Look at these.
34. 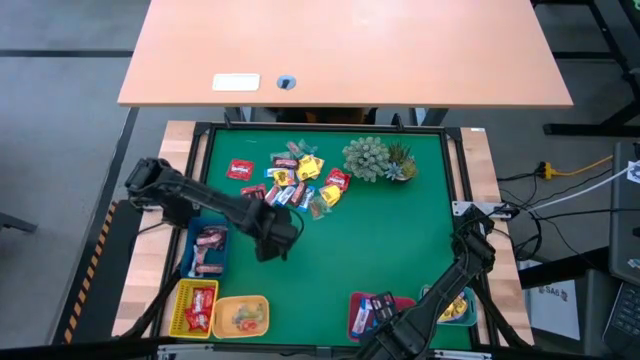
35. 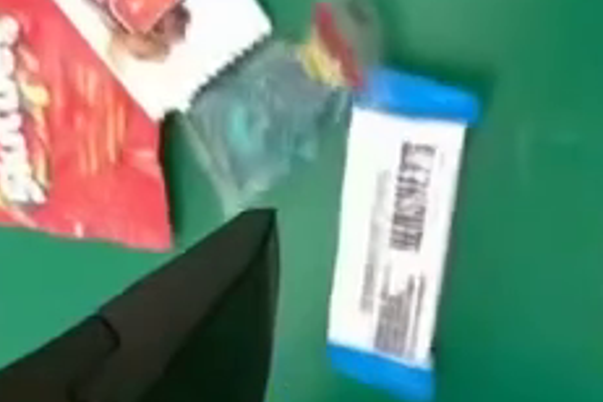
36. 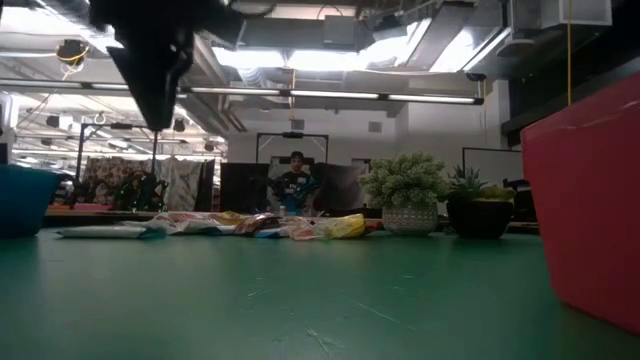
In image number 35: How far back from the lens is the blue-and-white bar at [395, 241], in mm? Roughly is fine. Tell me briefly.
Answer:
About 229 millimetres from the camera.
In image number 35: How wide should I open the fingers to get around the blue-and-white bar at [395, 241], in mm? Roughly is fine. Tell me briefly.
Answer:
Something like 32 millimetres.
